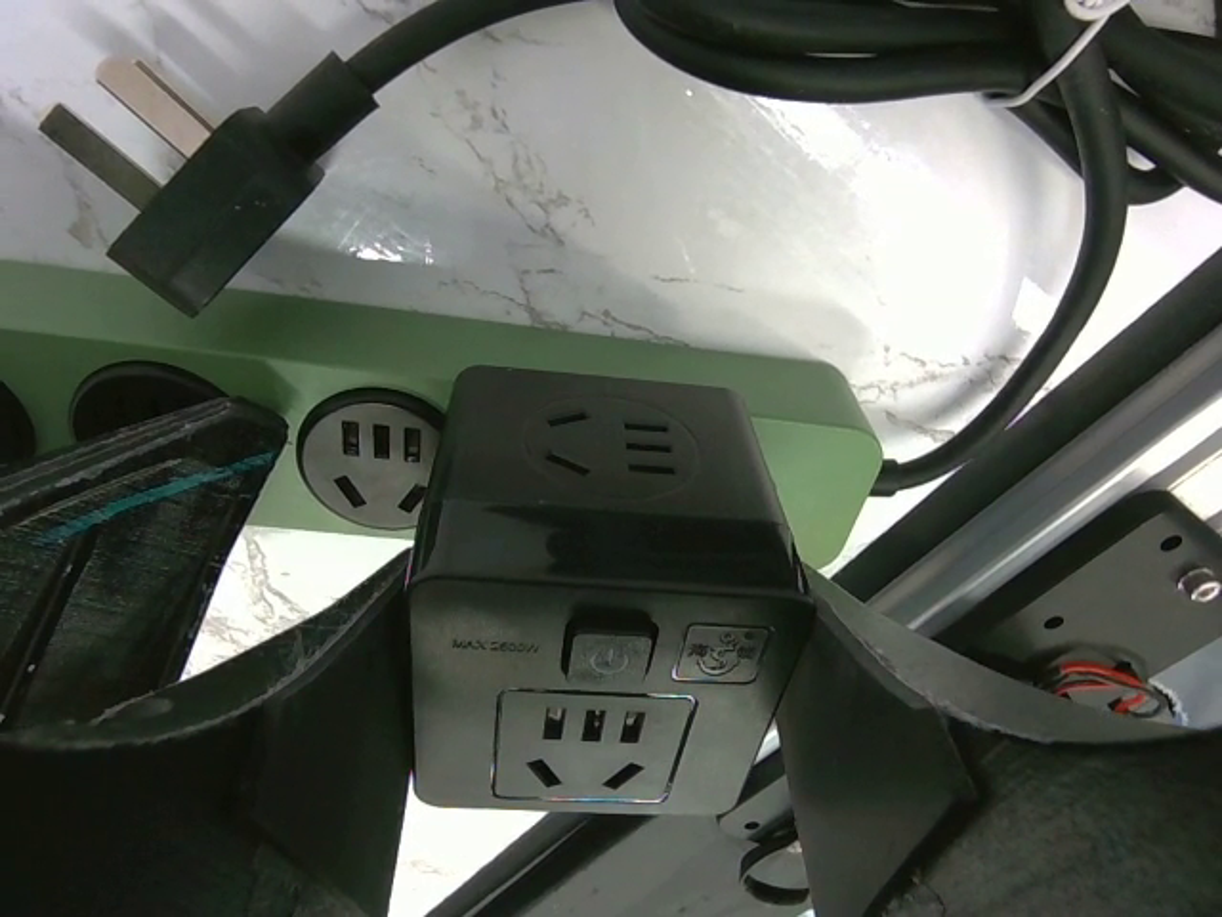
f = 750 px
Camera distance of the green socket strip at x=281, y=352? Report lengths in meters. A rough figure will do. 0.15 m
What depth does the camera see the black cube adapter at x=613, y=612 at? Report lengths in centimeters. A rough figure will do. 11 cm
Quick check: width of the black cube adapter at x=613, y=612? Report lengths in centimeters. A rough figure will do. 6 cm
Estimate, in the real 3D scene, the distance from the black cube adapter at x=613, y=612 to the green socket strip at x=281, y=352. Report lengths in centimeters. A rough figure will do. 9 cm
